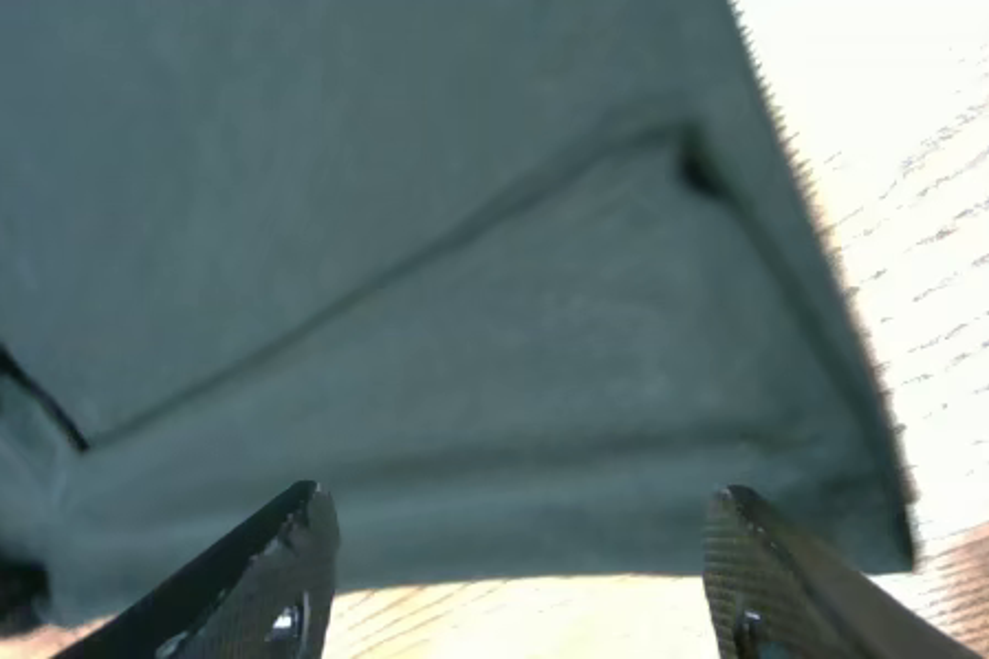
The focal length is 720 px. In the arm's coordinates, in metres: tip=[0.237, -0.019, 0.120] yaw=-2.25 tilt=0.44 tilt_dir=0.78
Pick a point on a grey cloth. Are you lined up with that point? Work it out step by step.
Grey cloth: at (311, 199)
Where the gripper would land: (713, 226)
Error right in the picture ≈ -0.150 m
Error up in the picture ≈ -0.012 m (measured parallel to the ground, though from here the point appears above the landing spot)
Picture right, in the arm's axes = (cos(yaw), sin(yaw)) = (cos(-2.25), sin(-2.25)) = (-0.628, -0.778)
Picture up, in the arm's axes = (-sin(yaw), cos(yaw)) = (0.778, -0.628)
Move = error right * picture right + error up * picture up = -0.150 * (-0.628, -0.778) + (-0.012) * (0.778, -0.628) = (0.085, 0.124) m
Target = tip + move = (0.237, -0.019) + (0.085, 0.124) = (0.322, 0.105) m
Length of the move = sqrt(0.085^2 + 0.124^2) = 0.150 m
Lined up (within 0.02 m)? 0.150 >= 0.02, so no
